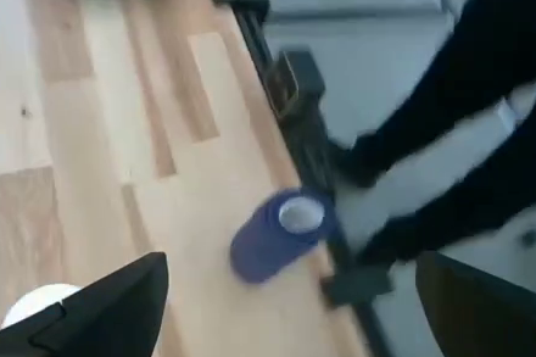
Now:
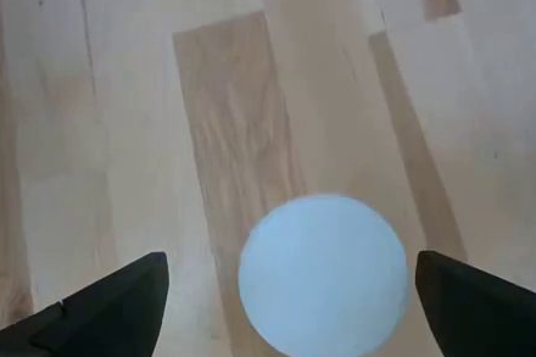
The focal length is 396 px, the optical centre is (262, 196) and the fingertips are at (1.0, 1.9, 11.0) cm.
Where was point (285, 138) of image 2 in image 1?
[60, 251]
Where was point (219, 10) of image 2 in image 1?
[18, 163]
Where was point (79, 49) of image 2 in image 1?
out of view
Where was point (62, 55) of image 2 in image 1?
out of view
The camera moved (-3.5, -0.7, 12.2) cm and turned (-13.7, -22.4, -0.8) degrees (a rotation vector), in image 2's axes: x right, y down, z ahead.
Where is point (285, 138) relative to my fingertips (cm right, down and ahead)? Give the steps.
Match in image 1: (60, 251)
Lens distortion: small
Without the rotation = (60, 251) rotated by (13.7, 22.4, 0.8) degrees = (231, 152)
Shift in x = 231 - 285 = -54 px
Pixels from centre = 231 - 262 = -31 px
Depth = (focal length * move right - pixels from centre * move ahead) / shift = (396 * (-3.5) - (-31) * 12.2) / (-54) = (-1386 - (-378.2)) / (-54) = -1007.8 / (-54) = 18.7 cm
Right of the camera = (x - centre x) * depth / focal length = (285 - 262) * 18.7 / 396 = 1.1 cm
Down from the camera = (y - centre y) * depth / focal length = (138 - 196) * 18.7 / 396 = -2.7 cm
Offset = (right, down, depth) - fingertips = (1.1, -2.7, 18.7) - (1.0, 1.9, 11.0) = (0.1, -4.6, 7.7) cm
Between the fingers? no
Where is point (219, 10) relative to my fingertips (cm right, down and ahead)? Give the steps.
Match in image 1: (18, 163)
Lens distortion: small
Without the rotation = (18, 163) rotated by (13.7, 22.4, 0.8) degrees = (193, 73)
Shift in y = 73 - 10 = 63 px
Pixels from centre = 73 - 196 = -123 px
Depth = (focal length * move down - pixels from centre * move ahead) / shift = (396 * (-0.7) - (-123) * 12.2) / 63 = (-277.2 - (-1500.6)) / 63 = 1223.4 / 63 = 19.4 cm
Right of the camera = (x - centre x) * depth / focal length = (219 - 262) * 19.4 / 396 = -2.1 cm
Down from the camera = (y - centre y) * depth / focal length = (10 - 196) * 19.4 / 396 = -9.1 cm
Offset = (right, down, depth) - fingertips = (-2.1, -9.1, 19.4) - (1.0, 1.9, 11.0) = (-3.1, -11.0, 8.4) cm
Between the fingers? no
